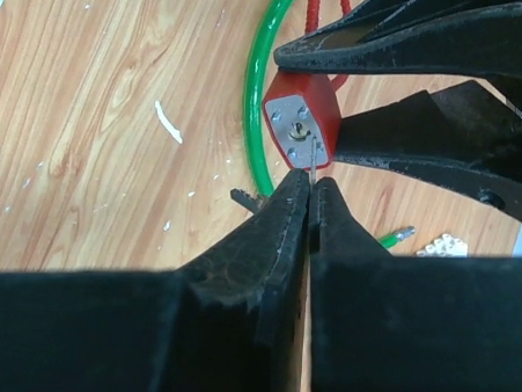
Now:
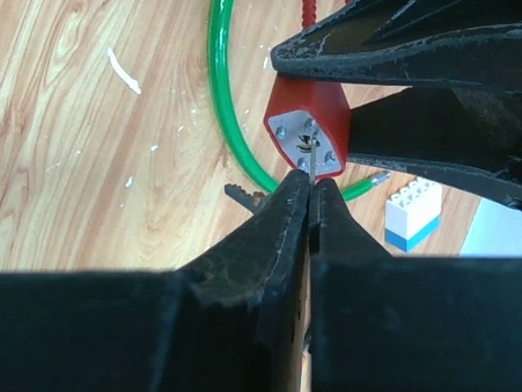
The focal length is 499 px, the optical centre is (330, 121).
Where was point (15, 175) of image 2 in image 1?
[68, 214]
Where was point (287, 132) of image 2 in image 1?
moved
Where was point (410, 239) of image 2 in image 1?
hidden
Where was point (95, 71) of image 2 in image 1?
[143, 121]
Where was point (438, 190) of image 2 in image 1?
[463, 248]
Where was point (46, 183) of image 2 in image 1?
[94, 223]
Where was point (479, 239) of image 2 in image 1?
hidden
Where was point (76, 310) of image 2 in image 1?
on the gripper
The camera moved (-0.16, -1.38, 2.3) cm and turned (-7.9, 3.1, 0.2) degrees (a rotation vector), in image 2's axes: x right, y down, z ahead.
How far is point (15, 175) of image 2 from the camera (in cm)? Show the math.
In image 1: (68, 214)
Lens distortion: small
Corrected for the turn = (68, 214) rotated by (7.9, -3.1, -0.2) degrees = (37, 147)
Parallax in y = 147 − 175 = -28 px
Pixels from centre = 147 − 121 = 26 px
Depth = (focal length × move down − pixels from centre × move ahead) ÷ parallax = (499 × (-1.38) − 26 × 2.3) ÷ (-28) = (-688.62 − 59.8) ÷ (-28) = -748.42 ÷ (-28) = 26.7 cm
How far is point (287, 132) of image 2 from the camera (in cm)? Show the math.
In image 1: it moved, so can't triangulate
Estimated depth ≈ 15.9 cm
